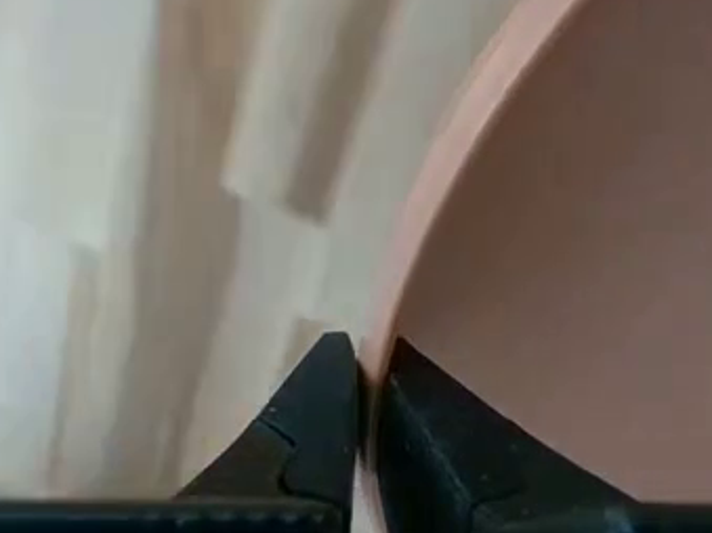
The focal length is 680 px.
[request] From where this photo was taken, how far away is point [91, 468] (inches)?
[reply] around 13.1 in
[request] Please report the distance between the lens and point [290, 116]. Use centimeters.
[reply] around 24.7 cm
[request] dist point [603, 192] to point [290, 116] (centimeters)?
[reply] around 15.4 cm
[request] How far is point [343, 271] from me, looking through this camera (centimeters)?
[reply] around 26.4 cm
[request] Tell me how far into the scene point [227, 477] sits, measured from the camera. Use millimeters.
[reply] around 63 mm
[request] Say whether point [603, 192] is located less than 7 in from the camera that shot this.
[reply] yes
